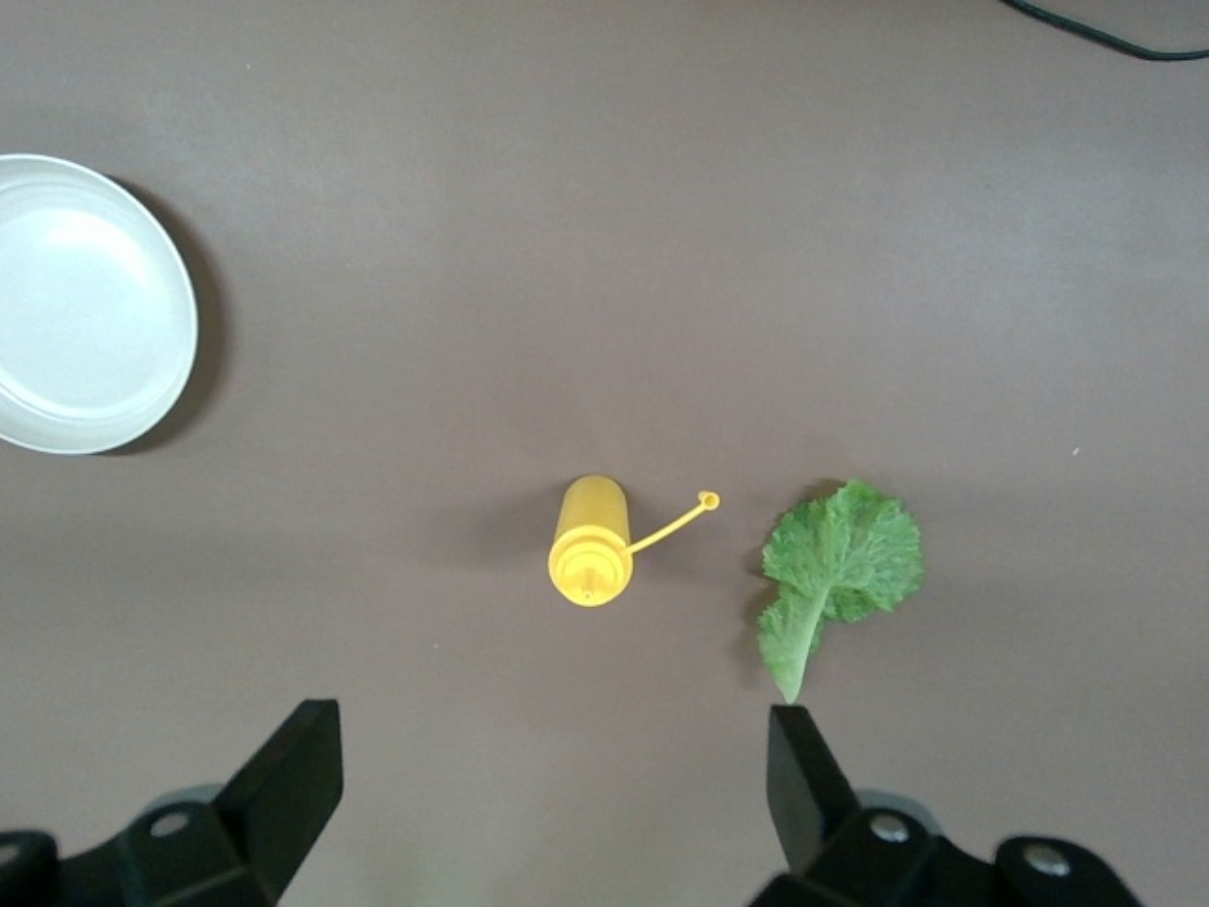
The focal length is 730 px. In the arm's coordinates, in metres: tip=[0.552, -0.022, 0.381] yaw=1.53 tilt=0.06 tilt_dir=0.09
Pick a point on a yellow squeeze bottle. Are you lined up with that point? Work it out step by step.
Yellow squeeze bottle: pixel (594, 552)
Going straight down, the gripper lands at: (585, 447)
Gap right in the picture ≈ 0.006 m
Gap up in the picture ≈ -0.035 m
Picture right, in the arm's axes = (cos(yaw), sin(yaw)) = (cos(1.53), sin(1.53)) = (0.041, 0.999)
Picture up, in the arm's axes = (-sin(yaw), cos(yaw)) = (-0.999, 0.041)
Move = gap right × picture right + gap up × picture up = 0.006 × (0.041, 0.999) + (-0.035) × (-0.999, 0.041) = (0.035, 0.005) m
Goal = tip + move = (0.552, -0.022) + (0.035, 0.005) = (0.587, -0.017) m
Distance to move = √(0.035² + 0.005²) = 0.035 m
Lined up (within 0.02 m)? 0.035 ≥ 0.02, so no
